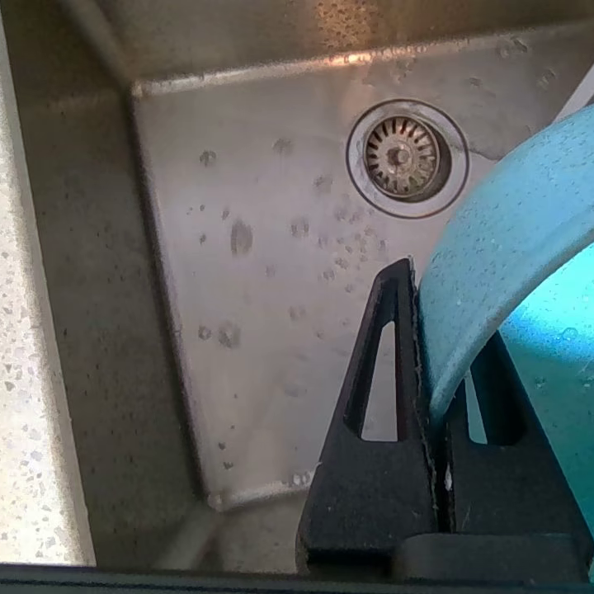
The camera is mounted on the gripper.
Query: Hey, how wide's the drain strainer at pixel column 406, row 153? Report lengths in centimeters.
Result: ~11.5 centimeters
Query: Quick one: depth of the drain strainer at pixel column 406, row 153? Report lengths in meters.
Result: ~0.516 meters
